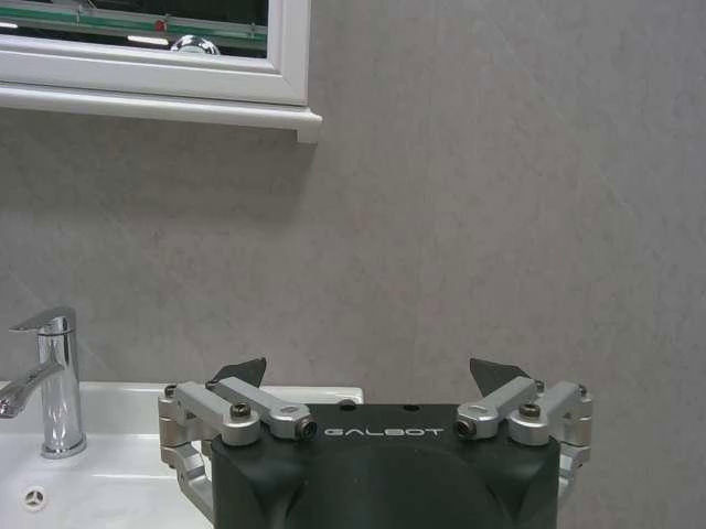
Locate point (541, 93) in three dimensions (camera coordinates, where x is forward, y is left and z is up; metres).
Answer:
(0.611, -0.276, 0.247)

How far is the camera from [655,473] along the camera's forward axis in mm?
722

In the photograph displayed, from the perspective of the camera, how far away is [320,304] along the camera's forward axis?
0.640 meters

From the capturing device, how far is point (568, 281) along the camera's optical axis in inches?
26.04

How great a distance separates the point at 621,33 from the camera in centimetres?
60.4

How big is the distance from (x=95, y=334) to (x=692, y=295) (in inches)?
35.87

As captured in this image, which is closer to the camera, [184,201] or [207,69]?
[207,69]

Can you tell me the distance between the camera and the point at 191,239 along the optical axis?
609mm

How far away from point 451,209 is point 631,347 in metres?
0.376

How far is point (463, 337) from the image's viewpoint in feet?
2.185

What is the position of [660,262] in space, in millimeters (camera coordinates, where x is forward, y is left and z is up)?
(663, -486, 4)

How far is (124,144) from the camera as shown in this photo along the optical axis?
58.0 cm

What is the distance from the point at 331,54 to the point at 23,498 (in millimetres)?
677

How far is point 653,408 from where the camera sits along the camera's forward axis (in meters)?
0.704

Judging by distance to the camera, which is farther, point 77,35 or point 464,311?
point 464,311

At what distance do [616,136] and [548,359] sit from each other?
0.354 meters

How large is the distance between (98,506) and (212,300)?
0.939 feet

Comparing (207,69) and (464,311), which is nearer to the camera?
(207,69)

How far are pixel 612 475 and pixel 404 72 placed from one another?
2.420ft

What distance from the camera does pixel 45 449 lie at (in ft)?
1.799

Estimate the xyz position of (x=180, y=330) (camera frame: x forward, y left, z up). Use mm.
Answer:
(627, 245, -94)
